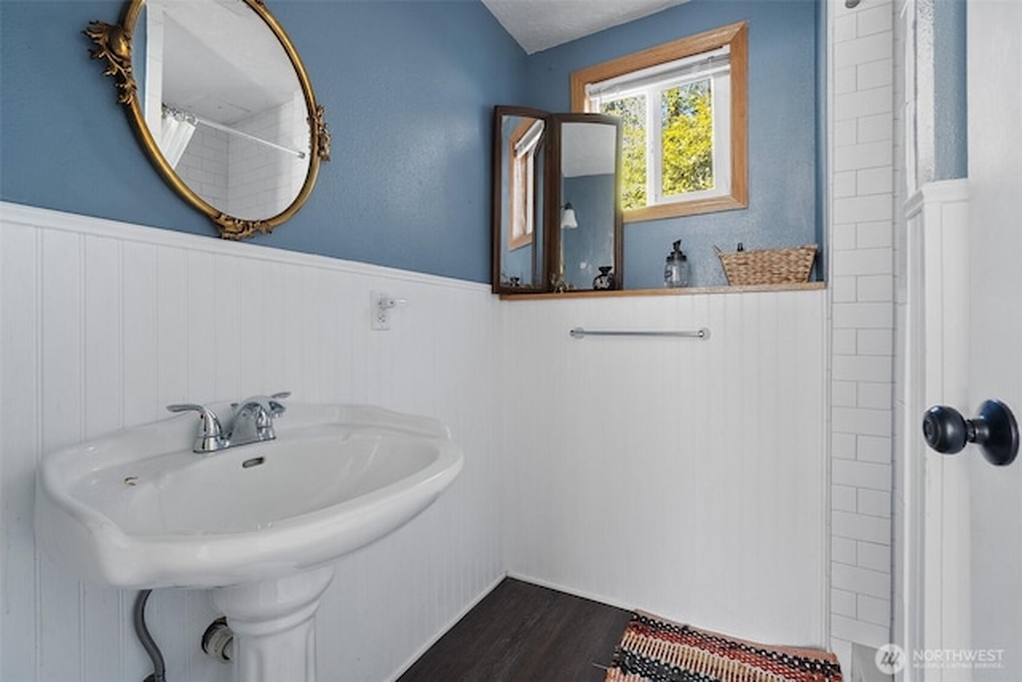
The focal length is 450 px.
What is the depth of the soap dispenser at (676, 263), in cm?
193.6
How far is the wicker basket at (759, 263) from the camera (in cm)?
159.2
